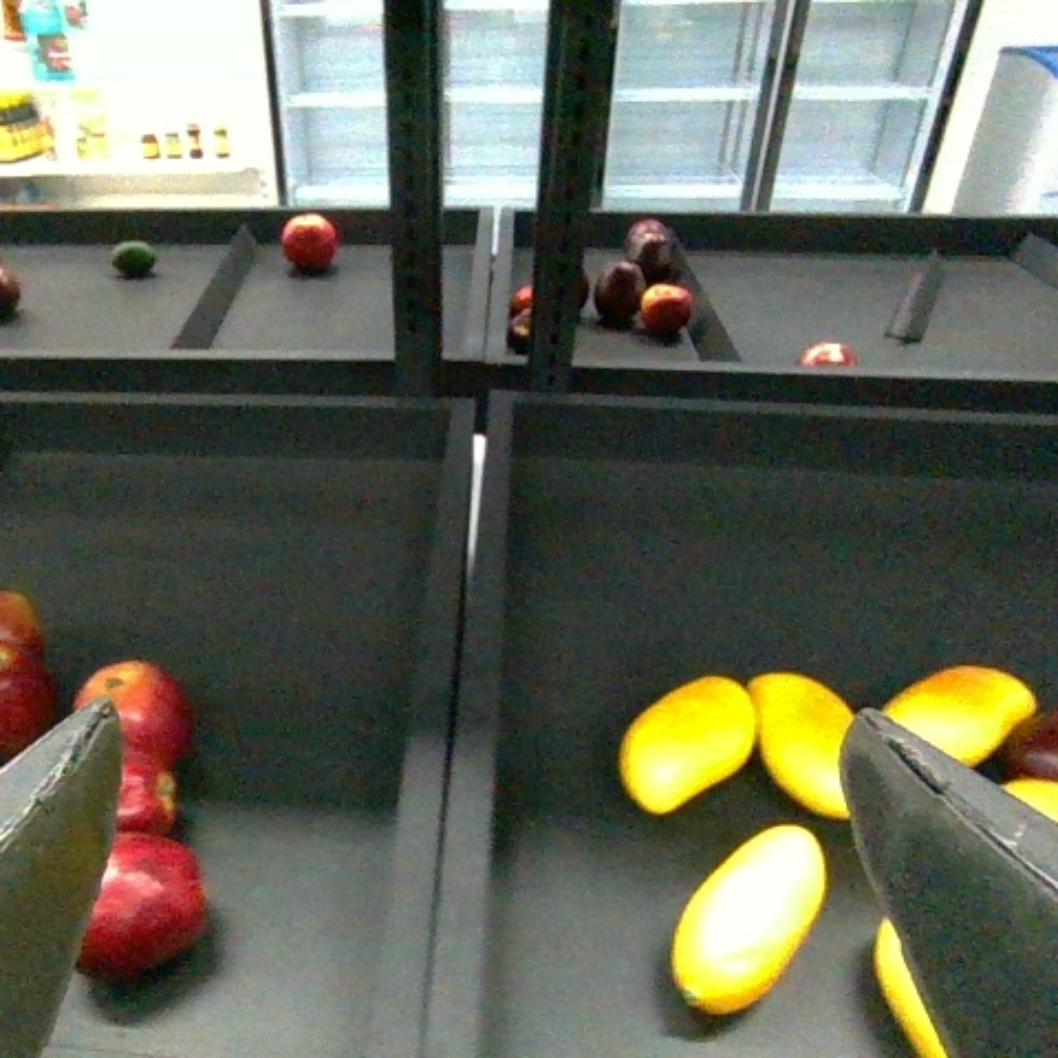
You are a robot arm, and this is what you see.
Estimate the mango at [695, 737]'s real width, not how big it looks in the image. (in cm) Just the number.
6.2
